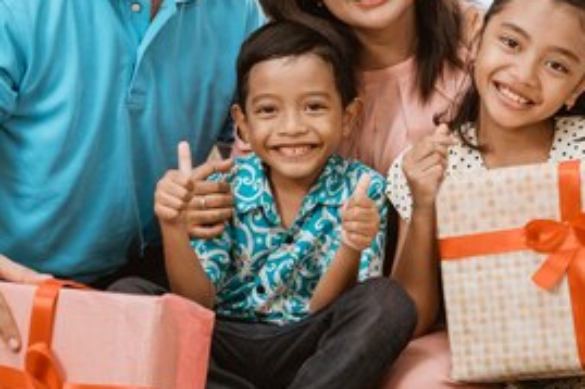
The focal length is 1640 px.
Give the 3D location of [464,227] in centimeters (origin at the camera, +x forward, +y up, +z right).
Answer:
(220, -4, 23)

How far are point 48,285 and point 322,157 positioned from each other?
54cm

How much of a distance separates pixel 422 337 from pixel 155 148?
526 mm

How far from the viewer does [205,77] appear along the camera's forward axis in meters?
2.65

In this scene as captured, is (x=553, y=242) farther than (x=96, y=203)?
No

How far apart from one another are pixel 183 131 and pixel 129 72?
0.16 meters

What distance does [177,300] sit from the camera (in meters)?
2.02

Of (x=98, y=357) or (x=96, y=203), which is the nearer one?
(x=98, y=357)

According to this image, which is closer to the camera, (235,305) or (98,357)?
(98,357)

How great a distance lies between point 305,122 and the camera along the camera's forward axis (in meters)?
2.40

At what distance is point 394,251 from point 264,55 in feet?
1.20

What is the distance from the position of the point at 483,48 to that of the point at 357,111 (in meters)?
0.31

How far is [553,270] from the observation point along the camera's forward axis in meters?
2.15

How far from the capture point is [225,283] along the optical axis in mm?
2435

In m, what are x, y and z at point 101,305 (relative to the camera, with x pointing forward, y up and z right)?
(2.01, -0.14, -0.23)

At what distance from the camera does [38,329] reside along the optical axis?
6.66 feet

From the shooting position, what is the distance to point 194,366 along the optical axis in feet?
6.81

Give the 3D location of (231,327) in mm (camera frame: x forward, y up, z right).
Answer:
(2377, -191, -88)

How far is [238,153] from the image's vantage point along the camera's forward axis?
254 centimetres

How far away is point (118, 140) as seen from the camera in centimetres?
253

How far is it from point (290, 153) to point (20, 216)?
0.44 m
